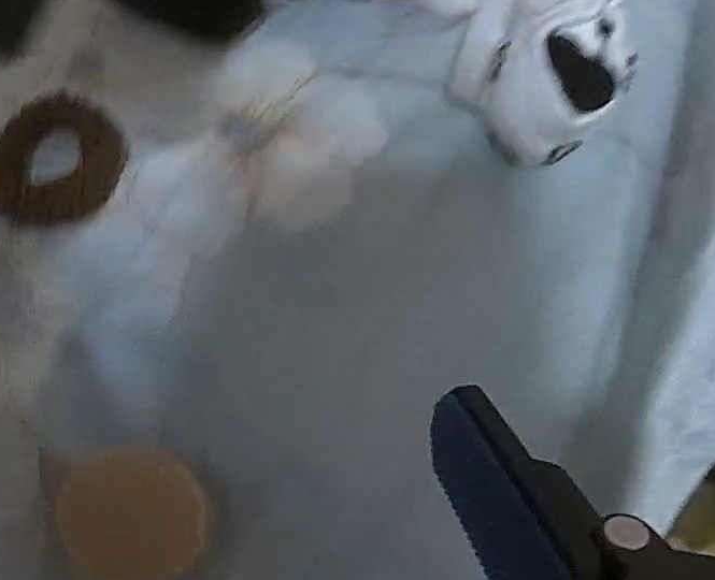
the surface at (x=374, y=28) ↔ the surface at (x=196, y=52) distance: 6.5 cm
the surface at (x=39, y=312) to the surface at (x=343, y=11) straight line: 15.0 cm
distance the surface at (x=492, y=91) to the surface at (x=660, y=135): 7.7 cm
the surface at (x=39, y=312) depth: 17.5 cm
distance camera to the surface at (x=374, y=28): 22.7 cm
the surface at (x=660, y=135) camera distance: 22.5 cm
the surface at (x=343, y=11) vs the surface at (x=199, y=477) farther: the surface at (x=343, y=11)
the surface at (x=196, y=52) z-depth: 21.2 cm
